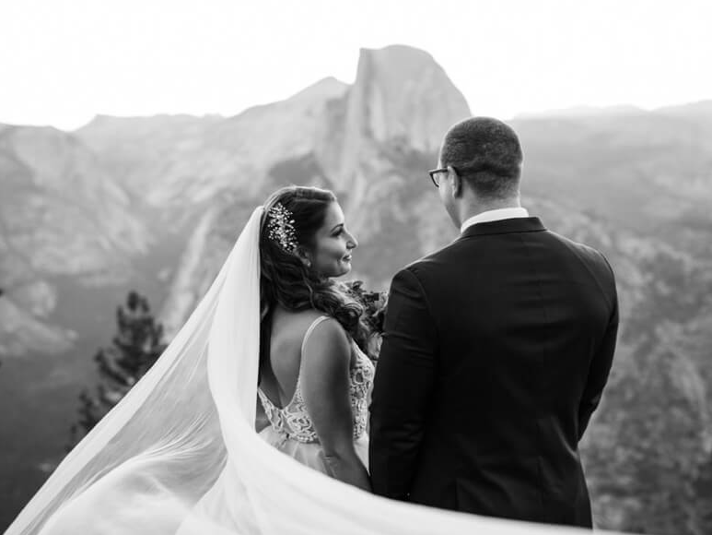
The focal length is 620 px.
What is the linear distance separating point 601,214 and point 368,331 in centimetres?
4748

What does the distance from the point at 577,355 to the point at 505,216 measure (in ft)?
1.78

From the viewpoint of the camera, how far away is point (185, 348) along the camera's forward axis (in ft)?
10.3

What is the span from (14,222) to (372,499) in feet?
219

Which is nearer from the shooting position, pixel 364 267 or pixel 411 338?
pixel 411 338

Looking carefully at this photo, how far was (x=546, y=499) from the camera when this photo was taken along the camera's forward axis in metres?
2.06

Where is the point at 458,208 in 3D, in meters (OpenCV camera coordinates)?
(0.37, -0.21, 2.22)

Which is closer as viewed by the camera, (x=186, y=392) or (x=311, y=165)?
(x=186, y=392)

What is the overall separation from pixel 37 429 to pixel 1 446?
9.45 ft

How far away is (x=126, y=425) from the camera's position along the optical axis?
3.10m

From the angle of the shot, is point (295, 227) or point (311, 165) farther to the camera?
point (311, 165)

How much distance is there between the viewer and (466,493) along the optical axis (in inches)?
81.8

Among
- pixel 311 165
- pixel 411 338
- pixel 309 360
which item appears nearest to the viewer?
pixel 411 338

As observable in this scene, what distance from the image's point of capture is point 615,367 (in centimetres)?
3624

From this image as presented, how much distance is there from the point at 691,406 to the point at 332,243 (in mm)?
37345

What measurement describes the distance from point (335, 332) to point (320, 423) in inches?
15.4

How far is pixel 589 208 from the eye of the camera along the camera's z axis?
47.9 meters

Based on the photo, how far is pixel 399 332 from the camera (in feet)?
6.79

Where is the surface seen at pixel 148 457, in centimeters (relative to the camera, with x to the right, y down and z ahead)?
(-96, 88, 292)

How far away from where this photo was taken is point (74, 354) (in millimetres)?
50753

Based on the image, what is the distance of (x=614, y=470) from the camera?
32170mm

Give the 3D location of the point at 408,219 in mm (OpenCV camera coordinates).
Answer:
(3893, -3562, 45841)

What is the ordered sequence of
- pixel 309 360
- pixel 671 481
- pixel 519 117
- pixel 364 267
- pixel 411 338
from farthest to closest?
1. pixel 519 117
2. pixel 364 267
3. pixel 671 481
4. pixel 309 360
5. pixel 411 338
